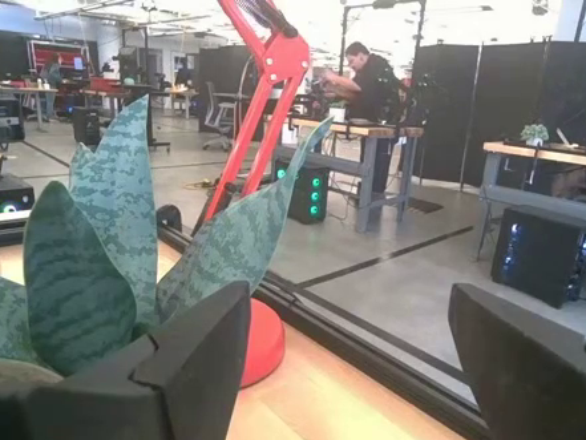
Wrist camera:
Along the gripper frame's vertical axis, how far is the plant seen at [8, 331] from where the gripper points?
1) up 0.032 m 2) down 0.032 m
2
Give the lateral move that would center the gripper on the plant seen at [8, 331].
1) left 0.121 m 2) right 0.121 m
1
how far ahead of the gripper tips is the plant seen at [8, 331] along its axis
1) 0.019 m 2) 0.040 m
2
